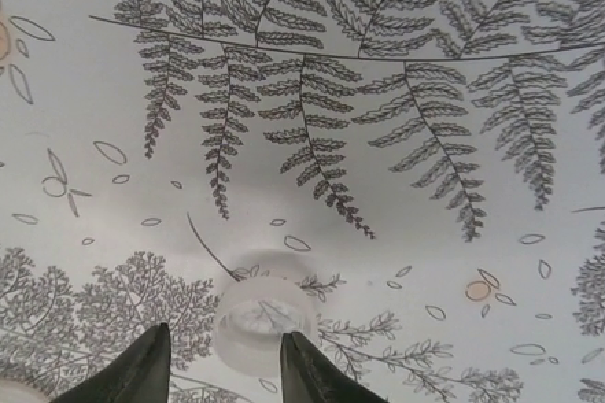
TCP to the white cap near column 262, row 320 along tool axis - 1.9 cm
